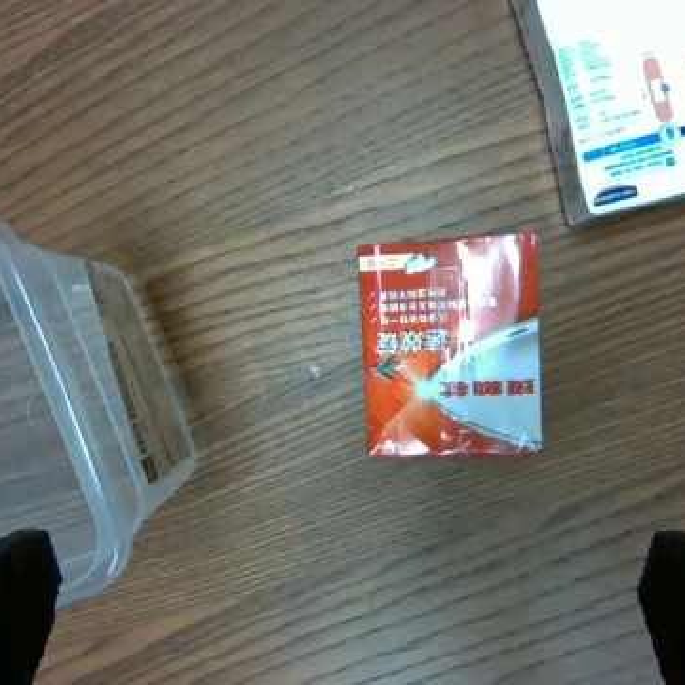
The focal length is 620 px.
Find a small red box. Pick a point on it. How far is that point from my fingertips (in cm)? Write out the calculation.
Where the fingertips would meet: at (339, 566), depth ≈ 9.5 cm
Small red box: at (450, 292), depth ≈ 24.3 cm
Ahead = object depth − fingertip depth = 24.3 − 9.5 = 14.8 cm
Right of the fingertips ≈ 4.3 cm
Down from the fingertips ≈ -5.4 cm
Straight-line distance = √(ahead² + right² + down²) = √(14.8² + 4.3² + (-5.4)²) = 16.3 cm
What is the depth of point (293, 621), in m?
0.295
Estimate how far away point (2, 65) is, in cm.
29.6
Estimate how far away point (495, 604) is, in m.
0.280
